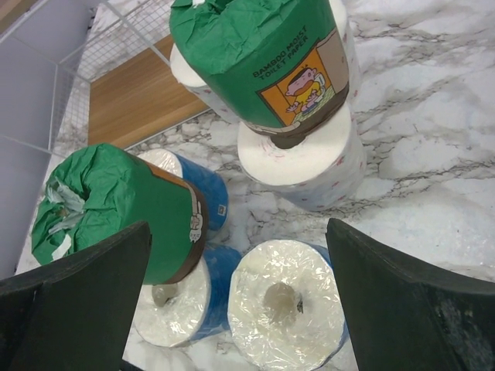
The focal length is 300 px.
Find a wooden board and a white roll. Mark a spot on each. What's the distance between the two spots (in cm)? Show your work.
Wooden board: at (138, 100), depth ≈ 55.8 cm
White roll: at (182, 73), depth ≈ 36.8 cm
Gap in the image plane ≈ 12.7 cm
Depth gap = 55.8 - 36.8 = 19.0 cm
Straight-line distance = √(gap in the image plane² + depth gap²) = √(12.7² + 19.0²) = 22.9 cm
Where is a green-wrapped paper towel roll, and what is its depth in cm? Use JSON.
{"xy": [271, 56], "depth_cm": 18.2}
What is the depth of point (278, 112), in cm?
23.2
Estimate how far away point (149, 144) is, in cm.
53.4
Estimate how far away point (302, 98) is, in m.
0.226
